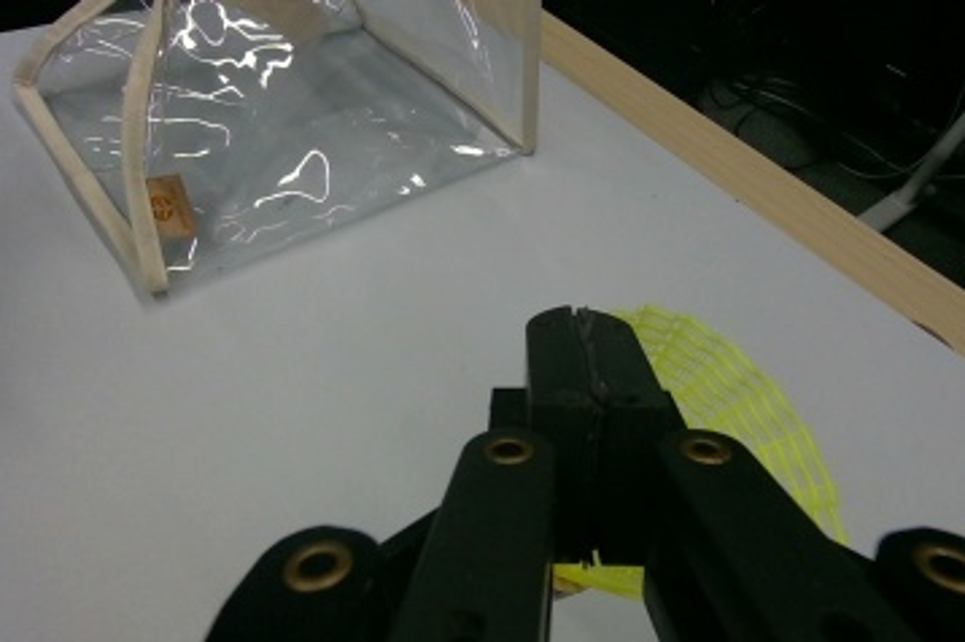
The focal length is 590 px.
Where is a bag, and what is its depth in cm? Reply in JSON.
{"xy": [246, 120], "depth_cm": 37.4}
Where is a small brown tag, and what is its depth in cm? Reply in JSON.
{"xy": [171, 203], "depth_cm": 29.4}
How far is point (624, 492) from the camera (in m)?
0.08
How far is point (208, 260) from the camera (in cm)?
30.7
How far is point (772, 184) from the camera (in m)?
0.45
